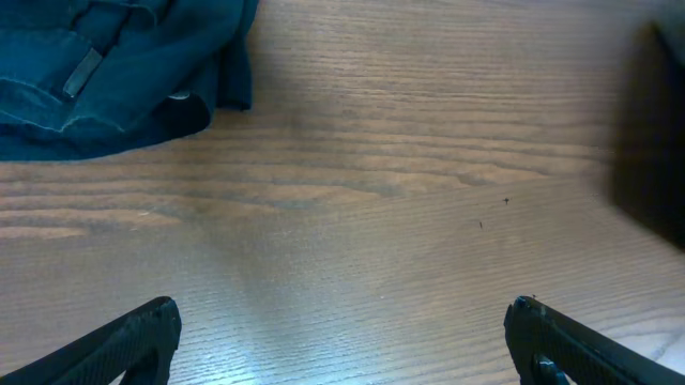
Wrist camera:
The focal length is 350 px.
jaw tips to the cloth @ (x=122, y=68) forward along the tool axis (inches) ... 5.2
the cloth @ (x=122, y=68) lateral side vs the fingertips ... left
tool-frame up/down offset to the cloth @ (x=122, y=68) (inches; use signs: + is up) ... 2.0
